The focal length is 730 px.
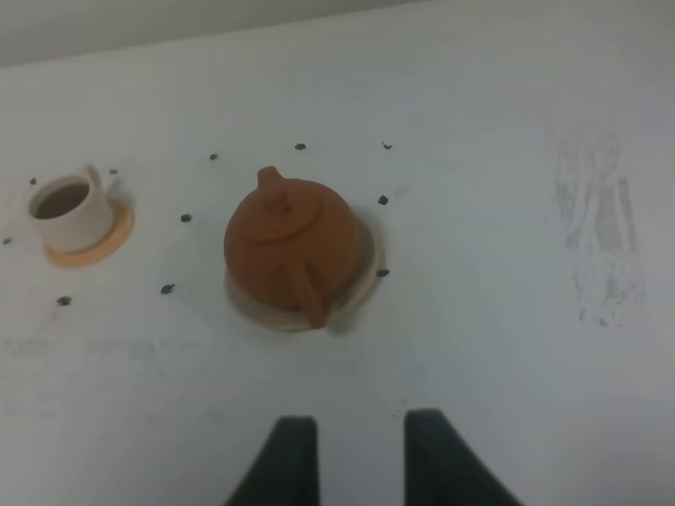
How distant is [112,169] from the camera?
624 millimetres

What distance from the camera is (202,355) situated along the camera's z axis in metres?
0.471

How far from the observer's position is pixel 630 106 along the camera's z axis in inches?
21.02

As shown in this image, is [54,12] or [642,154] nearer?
[642,154]

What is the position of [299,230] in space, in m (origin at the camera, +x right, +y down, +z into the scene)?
(-0.023, -0.013, 0.434)

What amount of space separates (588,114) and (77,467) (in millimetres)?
420

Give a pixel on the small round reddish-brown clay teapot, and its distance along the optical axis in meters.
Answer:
[290,247], 0.431 meters

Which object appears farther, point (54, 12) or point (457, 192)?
point (54, 12)

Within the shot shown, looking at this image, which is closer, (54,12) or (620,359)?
(620,359)

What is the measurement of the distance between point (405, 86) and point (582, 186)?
18.2 cm

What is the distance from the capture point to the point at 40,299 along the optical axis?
54.0 cm

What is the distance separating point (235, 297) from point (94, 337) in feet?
0.337

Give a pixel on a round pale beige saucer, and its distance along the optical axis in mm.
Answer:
(355, 288), 475 mm

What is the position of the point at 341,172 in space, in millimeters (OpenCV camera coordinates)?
(3, -62, 557)

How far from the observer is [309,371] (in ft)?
1.460

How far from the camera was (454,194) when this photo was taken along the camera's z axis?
1.688 feet

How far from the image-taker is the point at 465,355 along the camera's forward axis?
42.8 cm

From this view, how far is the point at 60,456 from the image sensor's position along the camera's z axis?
44.5 cm

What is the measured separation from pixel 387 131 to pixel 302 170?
74mm
